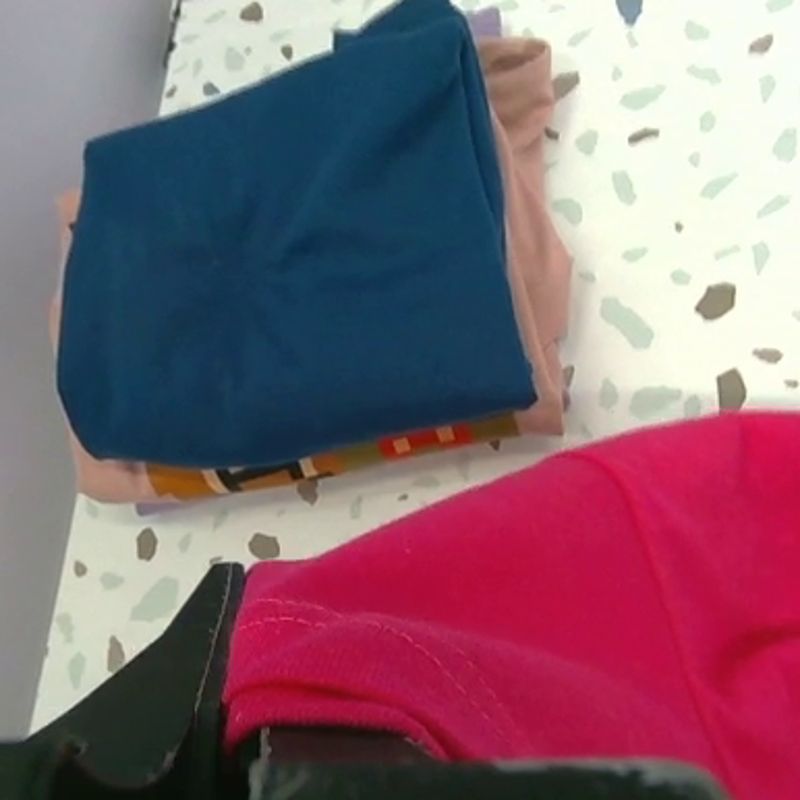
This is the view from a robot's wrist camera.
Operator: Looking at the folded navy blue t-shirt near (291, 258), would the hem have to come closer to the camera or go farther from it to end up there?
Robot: farther
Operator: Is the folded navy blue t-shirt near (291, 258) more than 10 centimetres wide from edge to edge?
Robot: yes
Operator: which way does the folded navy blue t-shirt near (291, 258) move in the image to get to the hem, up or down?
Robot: down
